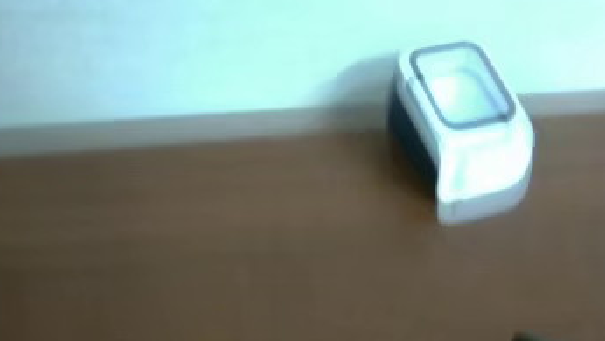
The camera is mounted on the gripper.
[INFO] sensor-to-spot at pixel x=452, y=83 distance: 51 cm.
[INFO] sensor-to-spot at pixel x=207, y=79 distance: 55 cm.
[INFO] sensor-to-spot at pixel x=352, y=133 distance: 57 cm.
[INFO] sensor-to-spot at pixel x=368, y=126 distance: 58 cm.
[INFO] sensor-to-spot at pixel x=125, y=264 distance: 43 cm.
